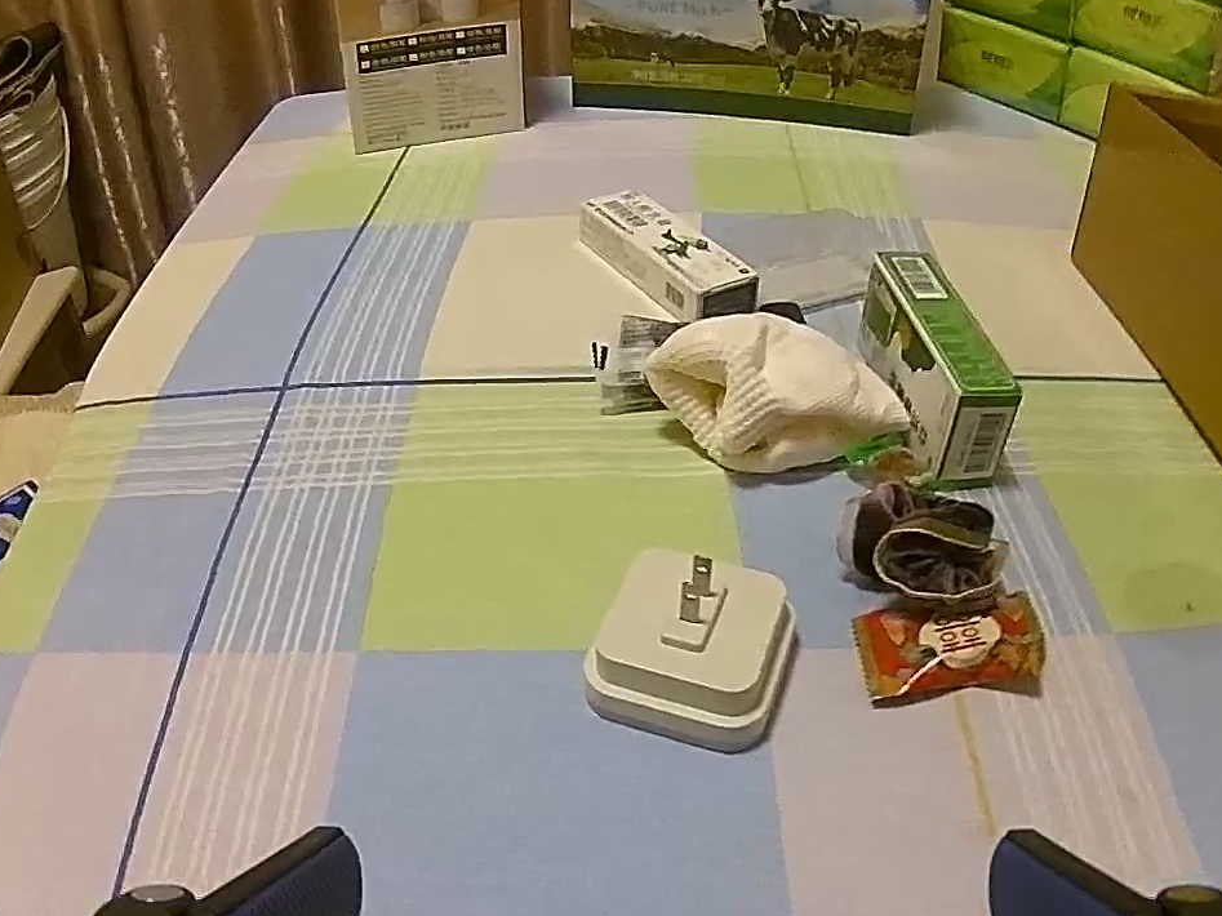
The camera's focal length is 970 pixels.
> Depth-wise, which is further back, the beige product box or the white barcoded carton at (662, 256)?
beige product box
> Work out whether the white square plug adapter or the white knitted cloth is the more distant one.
white knitted cloth
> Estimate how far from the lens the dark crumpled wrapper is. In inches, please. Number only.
13.4
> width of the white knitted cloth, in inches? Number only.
3.2
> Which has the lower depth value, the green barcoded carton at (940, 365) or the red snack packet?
red snack packet
